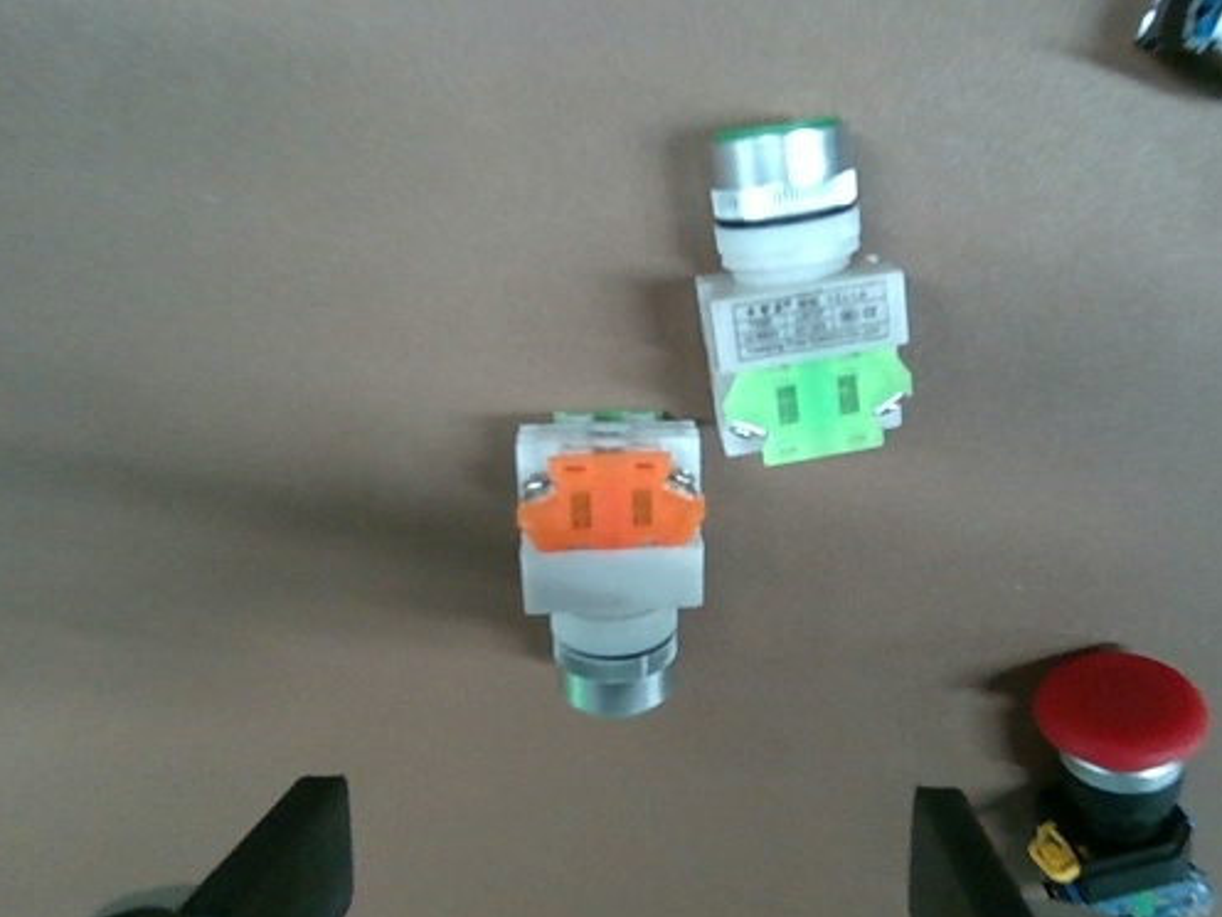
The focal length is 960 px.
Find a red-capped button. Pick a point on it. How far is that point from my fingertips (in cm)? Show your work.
Where the fingertips would meet: at (632, 842), depth ≈ 16.4 cm
Red-capped button: at (1119, 711), depth ≈ 22.3 cm
Forward = object depth - fingertip depth = 22.3 - 16.4 = 5.9 cm
Right of the fingertips ≈ 11.0 cm
Down from the fingertips ≈ -0.8 cm
Total distance = sqrt(forward^2 + right^2 + down^2) = sqrt(5.9^2 + 11.0^2 + (-0.8)^2) = 12.5 cm
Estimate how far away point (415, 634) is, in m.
0.22
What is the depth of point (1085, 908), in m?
0.24
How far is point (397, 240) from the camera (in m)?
0.19
